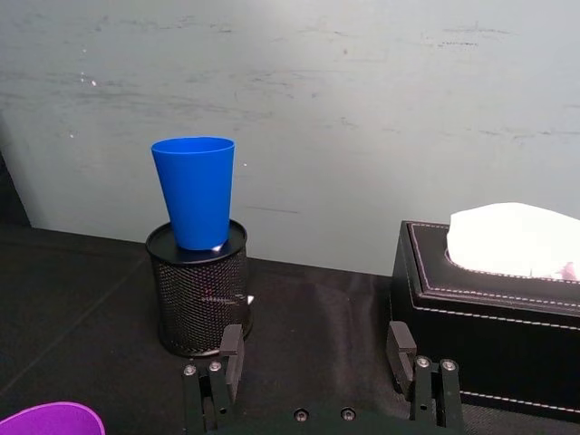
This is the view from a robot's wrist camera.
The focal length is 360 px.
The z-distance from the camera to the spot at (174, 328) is 11.8 inches.
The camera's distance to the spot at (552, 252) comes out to 10.7 inches.
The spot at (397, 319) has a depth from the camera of 12.2 inches.
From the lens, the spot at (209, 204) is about 10.6 inches away.
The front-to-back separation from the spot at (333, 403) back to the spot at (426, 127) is 12.9 inches.
